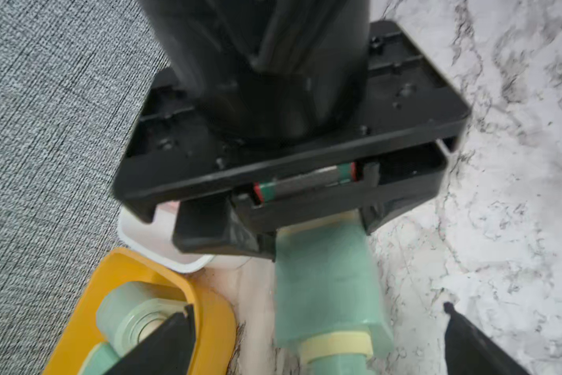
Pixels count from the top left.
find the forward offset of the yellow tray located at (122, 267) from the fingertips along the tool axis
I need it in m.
About 0.212 m, forward only.
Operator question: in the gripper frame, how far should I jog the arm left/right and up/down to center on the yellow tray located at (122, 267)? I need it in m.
Go 0.263 m to the left and 0.184 m down.
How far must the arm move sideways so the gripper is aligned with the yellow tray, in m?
My estimate is 0.263 m to the left.
